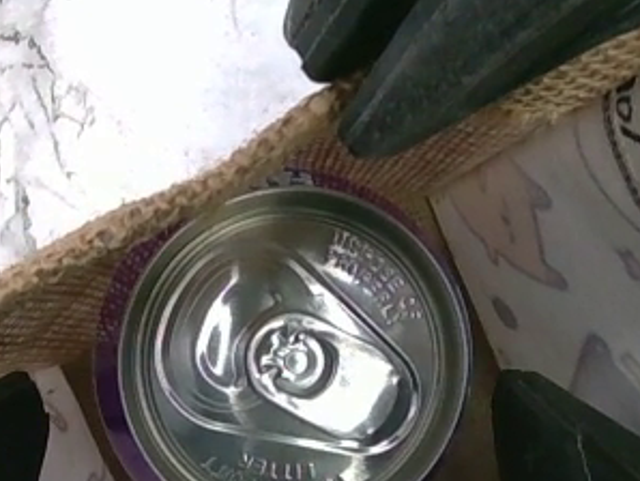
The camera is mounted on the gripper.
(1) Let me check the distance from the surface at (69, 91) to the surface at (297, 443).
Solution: approximately 153 millimeters
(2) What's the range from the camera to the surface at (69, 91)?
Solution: approximately 244 millimeters
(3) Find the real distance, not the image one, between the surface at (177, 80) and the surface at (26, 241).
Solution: approximately 63 millimeters
